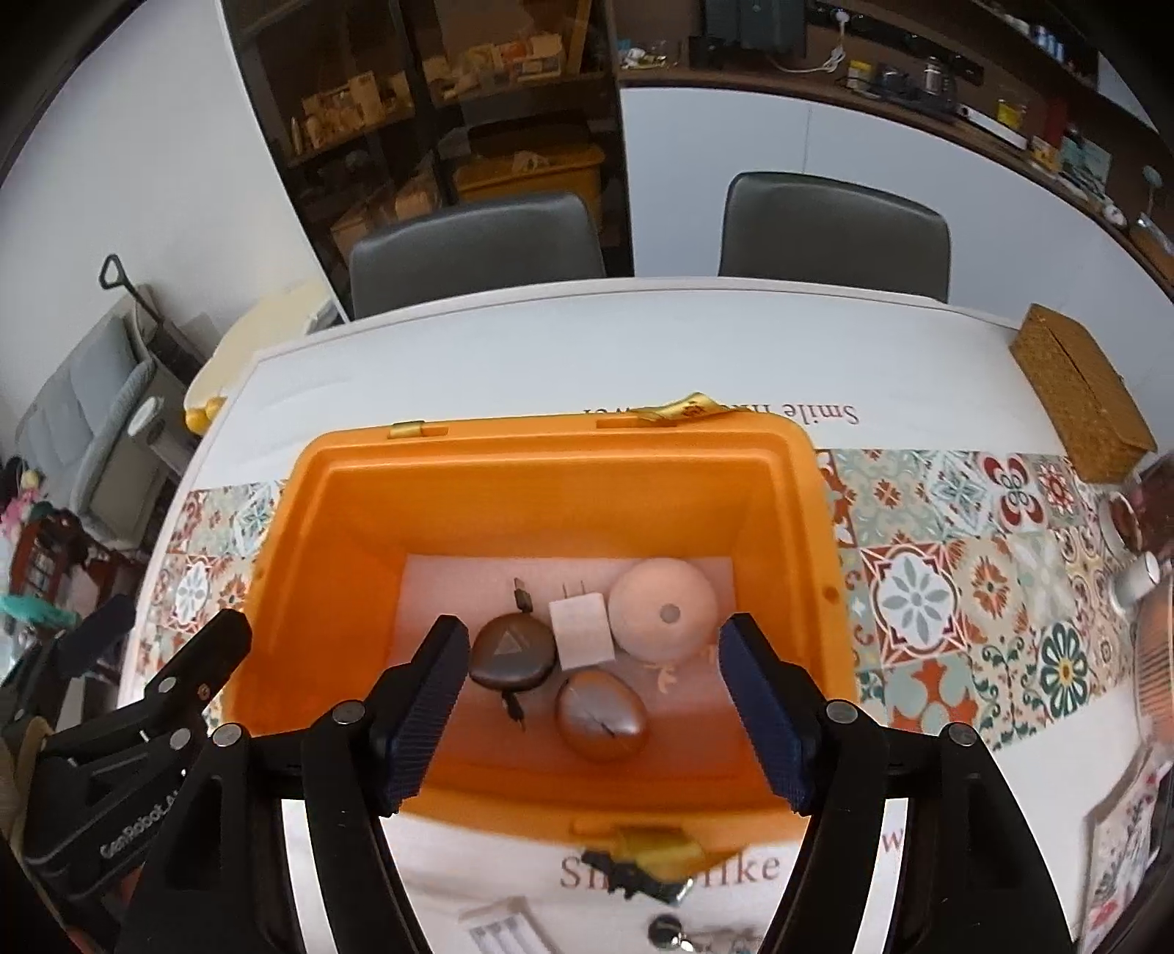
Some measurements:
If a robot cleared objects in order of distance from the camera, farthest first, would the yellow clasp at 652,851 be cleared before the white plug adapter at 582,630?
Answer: No.
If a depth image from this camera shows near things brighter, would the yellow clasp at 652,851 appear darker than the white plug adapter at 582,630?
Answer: No.
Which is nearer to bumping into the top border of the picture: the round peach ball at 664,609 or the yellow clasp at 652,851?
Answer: The round peach ball.
